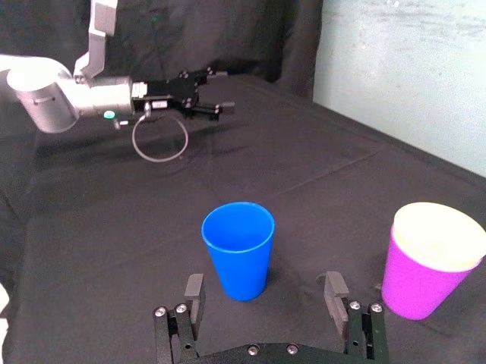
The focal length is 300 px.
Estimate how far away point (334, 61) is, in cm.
98.0
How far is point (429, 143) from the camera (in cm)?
77.1
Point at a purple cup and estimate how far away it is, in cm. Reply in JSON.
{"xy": [427, 263], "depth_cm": 21.6}
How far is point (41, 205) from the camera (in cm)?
44.5
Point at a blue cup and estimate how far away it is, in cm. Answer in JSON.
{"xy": [237, 230], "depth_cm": 30.3}
